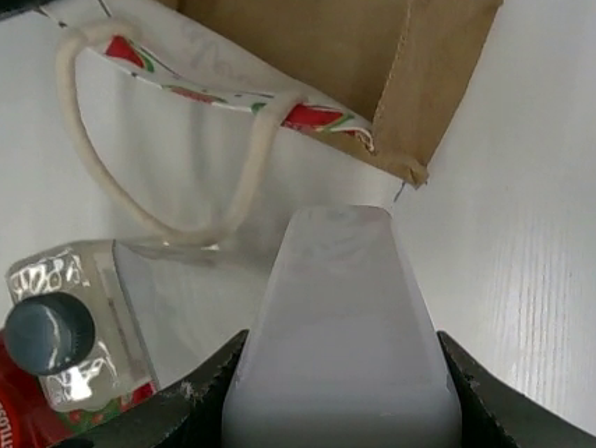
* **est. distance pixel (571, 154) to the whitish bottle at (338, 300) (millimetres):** 287
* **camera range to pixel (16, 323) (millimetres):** 238
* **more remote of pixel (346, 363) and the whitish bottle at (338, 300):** whitish bottle at (338, 300)
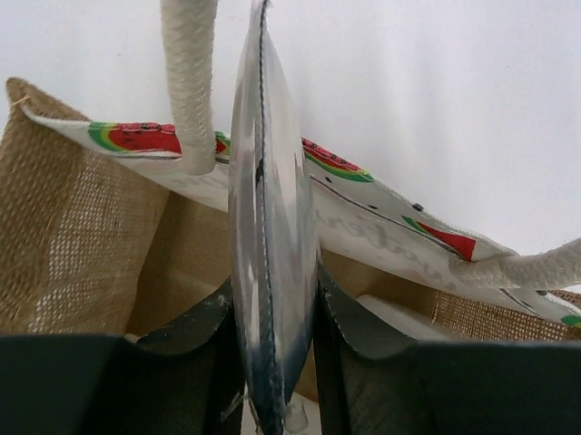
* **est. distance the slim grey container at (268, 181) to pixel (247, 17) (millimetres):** 235
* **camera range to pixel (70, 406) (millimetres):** 31
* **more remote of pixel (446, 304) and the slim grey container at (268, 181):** pixel (446, 304)
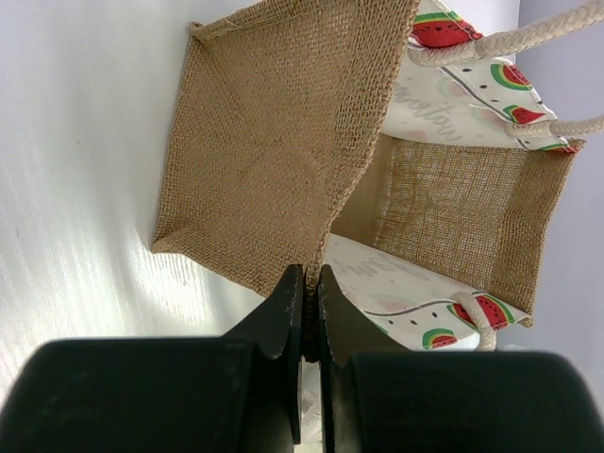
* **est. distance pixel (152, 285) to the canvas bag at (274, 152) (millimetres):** 124
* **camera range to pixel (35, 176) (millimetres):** 181
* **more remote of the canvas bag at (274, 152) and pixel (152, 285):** pixel (152, 285)
